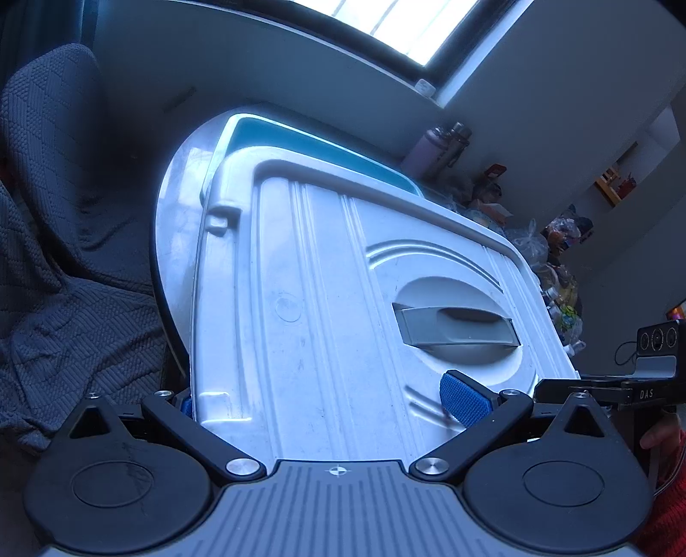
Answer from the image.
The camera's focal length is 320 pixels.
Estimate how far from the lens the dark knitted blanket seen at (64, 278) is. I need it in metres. That's 0.525 metres.
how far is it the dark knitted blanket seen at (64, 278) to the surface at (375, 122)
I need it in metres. Best guess: 0.978 metres.
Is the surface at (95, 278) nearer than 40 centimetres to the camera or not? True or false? false
